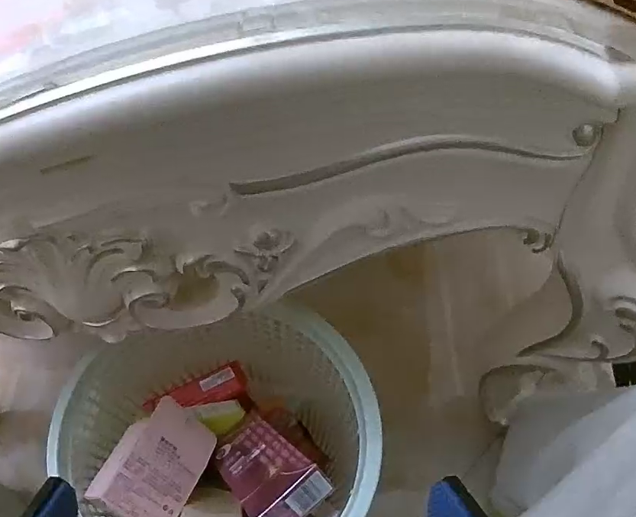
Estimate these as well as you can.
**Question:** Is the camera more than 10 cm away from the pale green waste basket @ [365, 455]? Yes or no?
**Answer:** yes

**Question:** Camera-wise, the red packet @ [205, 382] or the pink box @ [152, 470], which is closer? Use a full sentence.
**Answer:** Of the red packet @ [205, 382] and the pink box @ [152, 470], the one in front from the camera's view is the pink box.

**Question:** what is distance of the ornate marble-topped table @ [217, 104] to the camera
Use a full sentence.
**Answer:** The picture puts the ornate marble-topped table @ [217, 104] at a depth of 13.7 cm.

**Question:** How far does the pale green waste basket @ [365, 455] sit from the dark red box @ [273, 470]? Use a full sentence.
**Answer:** The real-world distance between the dark red box @ [273, 470] and the pale green waste basket @ [365, 455] is approximately 7.0 cm.

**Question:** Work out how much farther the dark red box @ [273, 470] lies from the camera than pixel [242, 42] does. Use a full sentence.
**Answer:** The dark red box @ [273, 470] sits deeper in the scene than pixel [242, 42], by 17.7 cm.

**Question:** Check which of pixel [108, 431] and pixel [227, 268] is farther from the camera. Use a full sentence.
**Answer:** In this photo, of pixel [108, 431] and pixel [227, 268], the more distant one is pixel [108, 431].

